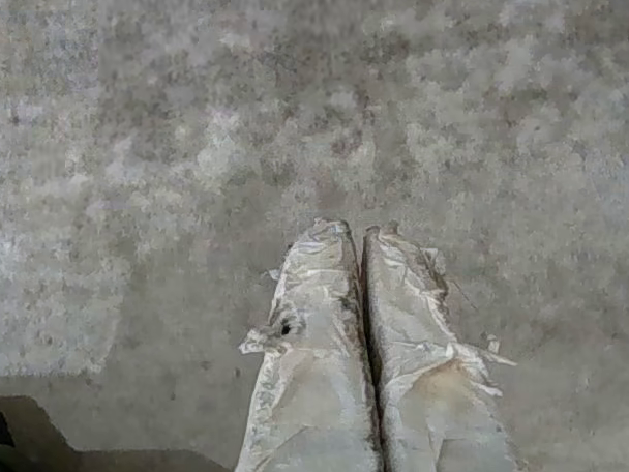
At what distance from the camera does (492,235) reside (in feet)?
1.814

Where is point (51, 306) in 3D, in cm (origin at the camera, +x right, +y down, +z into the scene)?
(-23.0, 6.2, 57.5)

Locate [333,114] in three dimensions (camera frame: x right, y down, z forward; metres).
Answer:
(0.016, -0.100, 0.562)

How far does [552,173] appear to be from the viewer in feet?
1.805

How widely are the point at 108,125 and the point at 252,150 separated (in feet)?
0.415

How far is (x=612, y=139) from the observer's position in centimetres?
54.8

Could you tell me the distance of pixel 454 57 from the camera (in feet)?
1.826

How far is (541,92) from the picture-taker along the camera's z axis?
552 millimetres

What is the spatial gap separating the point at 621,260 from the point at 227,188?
329 millimetres

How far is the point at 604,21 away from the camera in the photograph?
54.9 centimetres

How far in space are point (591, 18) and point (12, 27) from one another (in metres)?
0.480

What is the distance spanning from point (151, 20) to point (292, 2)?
119 mm

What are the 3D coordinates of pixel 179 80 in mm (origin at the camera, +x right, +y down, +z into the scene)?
(-114, -130, 569)

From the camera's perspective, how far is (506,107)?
1.815ft

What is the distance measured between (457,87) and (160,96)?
24.7cm

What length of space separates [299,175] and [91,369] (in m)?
0.247

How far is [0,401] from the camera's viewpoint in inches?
22.70

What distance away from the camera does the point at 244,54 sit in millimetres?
566
